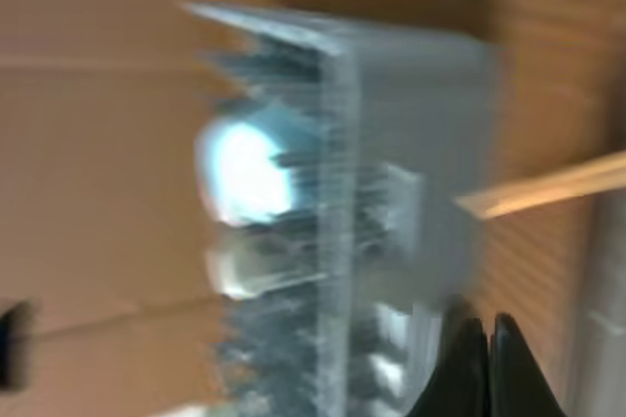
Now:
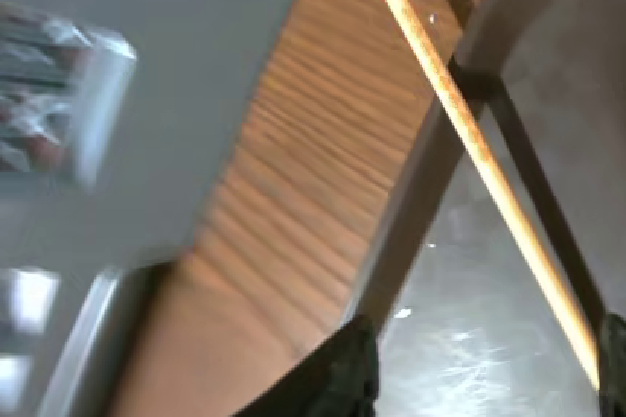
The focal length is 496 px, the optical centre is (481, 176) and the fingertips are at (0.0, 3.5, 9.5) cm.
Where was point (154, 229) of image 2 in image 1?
[447, 280]
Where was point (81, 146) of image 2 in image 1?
[403, 242]
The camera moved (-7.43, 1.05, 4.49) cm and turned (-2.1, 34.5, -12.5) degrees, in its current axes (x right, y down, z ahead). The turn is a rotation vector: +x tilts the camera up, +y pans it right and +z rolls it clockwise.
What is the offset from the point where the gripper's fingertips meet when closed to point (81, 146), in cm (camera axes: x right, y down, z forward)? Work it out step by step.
Match in image 1: (403, 242)
Lens distortion: small
With the camera's turn undone = (403, 242) rotated by (2.1, -34.5, 12.5) degrees = (-2, 177)
Parallax in x = -2 − 81 = -83 px
Pixels from centre = -2 − 481 = -483 px
Depth = (focal length × move right − pixels from centre × move ahead) / parallax = (496 × (-7.43) − (-483) × 4.49) / (-83) = (-3685.28 − (-2168.67)) / (-83) = -1516.61 / (-83) = 18.3 cm
Right of the camera ≈ -15.0 cm
Down from the camera ≈ -1.1 cm
From the fingertips = (right, down, depth) − fingertips = (-15.0, -1.1, 18.3) − (0.0, 3.5, 9.5) = (-15.0, -4.6, 8.8) cm
Between the fingers? no
